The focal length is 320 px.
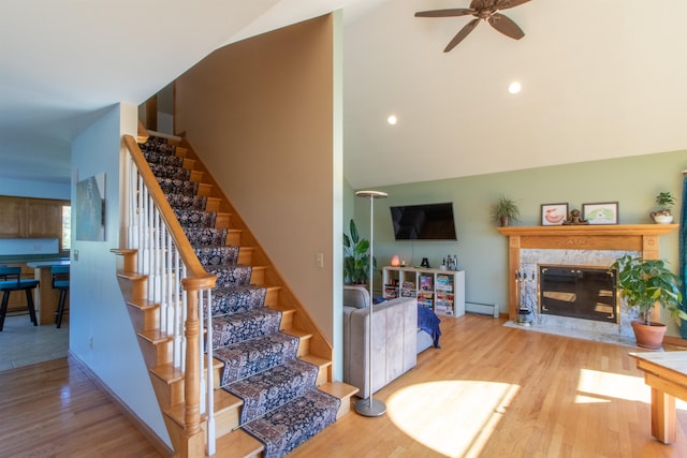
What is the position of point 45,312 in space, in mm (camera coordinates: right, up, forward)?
(-4685, -1317, 5074)

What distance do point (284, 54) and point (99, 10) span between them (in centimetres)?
190

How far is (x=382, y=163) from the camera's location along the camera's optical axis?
6.18m

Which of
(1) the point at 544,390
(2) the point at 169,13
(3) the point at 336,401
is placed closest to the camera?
(2) the point at 169,13

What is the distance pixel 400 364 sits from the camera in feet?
10.5

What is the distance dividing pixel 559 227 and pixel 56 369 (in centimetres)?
652

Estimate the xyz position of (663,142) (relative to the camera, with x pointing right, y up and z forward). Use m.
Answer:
(4.13, 1.12, 4.16)

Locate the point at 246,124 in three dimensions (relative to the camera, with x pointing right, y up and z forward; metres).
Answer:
(-1.11, 1.19, 3.70)

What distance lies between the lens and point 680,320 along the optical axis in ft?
13.2

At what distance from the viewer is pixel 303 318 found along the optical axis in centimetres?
299

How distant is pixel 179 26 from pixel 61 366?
378cm

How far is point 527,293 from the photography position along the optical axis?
16.9ft

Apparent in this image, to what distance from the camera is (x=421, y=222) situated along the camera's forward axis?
245 inches

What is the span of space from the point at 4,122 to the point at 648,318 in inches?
295

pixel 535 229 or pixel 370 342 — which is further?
pixel 535 229

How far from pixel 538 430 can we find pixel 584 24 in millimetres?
3863

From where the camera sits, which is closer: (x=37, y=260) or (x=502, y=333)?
(x=502, y=333)

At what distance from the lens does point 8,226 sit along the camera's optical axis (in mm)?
5824

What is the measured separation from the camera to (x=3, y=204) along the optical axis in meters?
5.77

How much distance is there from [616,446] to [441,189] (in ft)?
14.9

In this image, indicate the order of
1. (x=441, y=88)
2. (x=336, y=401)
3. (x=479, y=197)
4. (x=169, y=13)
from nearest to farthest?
(x=169, y=13) → (x=336, y=401) → (x=441, y=88) → (x=479, y=197)

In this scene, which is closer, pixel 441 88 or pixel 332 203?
pixel 332 203

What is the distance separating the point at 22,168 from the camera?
198 inches
